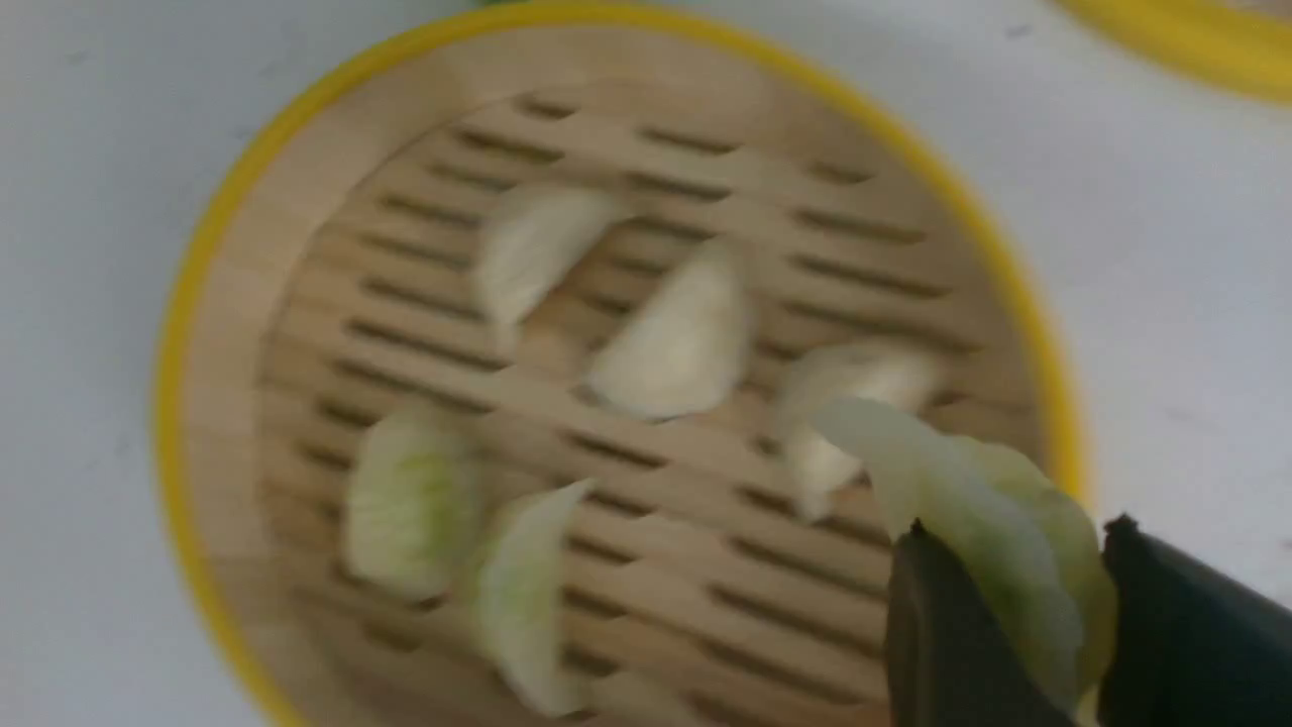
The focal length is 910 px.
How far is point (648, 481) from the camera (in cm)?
24.2
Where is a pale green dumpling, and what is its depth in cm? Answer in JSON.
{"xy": [415, 498], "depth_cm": 23.4}
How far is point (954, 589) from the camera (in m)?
0.10
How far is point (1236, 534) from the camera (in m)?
0.24
